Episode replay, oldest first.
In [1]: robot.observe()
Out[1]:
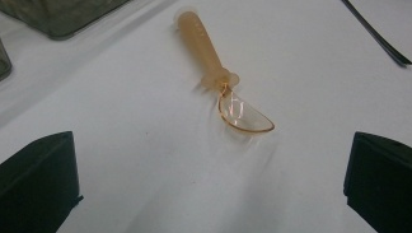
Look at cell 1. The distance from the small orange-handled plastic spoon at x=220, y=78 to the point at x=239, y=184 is 0.075 m.
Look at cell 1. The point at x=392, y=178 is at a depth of 0.073 m.
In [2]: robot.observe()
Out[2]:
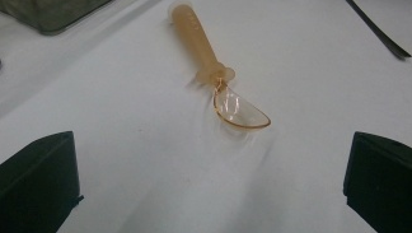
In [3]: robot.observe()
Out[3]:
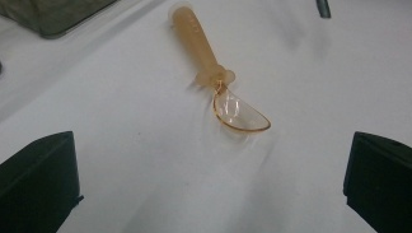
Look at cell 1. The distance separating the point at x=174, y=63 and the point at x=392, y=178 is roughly 0.158 m.
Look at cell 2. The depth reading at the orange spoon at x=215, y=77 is 0.183 m.
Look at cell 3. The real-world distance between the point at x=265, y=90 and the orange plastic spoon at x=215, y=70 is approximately 0.037 m.
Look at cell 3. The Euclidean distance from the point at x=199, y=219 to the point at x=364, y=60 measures 0.193 m.
